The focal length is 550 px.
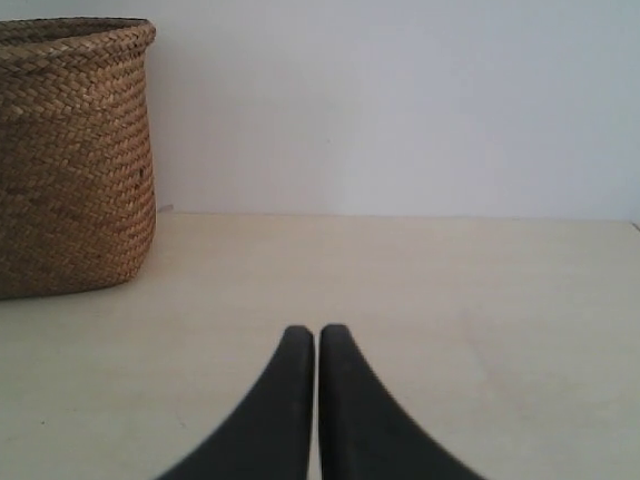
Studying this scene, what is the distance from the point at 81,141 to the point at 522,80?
46.2 centimetres

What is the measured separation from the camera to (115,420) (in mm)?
397

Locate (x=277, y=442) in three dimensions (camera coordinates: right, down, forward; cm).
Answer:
(-0.6, 2.6, 7.4)

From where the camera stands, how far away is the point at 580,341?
47.4 centimetres

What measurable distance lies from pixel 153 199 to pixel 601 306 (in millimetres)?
458

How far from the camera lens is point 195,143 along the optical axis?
26.18 inches

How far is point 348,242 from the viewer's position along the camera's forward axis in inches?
25.07

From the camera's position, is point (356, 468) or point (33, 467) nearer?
point (356, 468)

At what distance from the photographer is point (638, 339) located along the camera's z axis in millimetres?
475

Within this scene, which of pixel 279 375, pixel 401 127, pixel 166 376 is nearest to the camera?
pixel 279 375

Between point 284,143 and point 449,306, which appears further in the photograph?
point 284,143

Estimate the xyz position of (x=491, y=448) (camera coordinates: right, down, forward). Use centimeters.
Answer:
(11.4, 13.8, 37.4)

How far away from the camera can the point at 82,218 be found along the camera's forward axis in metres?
0.493

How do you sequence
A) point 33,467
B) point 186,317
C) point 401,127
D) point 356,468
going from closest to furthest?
point 356,468 < point 33,467 < point 186,317 < point 401,127

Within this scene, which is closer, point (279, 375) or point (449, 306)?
point (279, 375)

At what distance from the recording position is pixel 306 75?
61.7cm

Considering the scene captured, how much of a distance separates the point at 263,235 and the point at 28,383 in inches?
11.59

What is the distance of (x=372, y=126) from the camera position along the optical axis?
64.4 cm

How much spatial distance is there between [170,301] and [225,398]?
148 mm

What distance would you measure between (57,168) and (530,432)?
42.0cm

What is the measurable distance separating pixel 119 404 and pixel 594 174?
57.4 cm

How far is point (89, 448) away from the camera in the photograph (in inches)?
14.80

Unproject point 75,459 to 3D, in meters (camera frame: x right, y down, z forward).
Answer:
(-0.159, 0.142, 0.368)
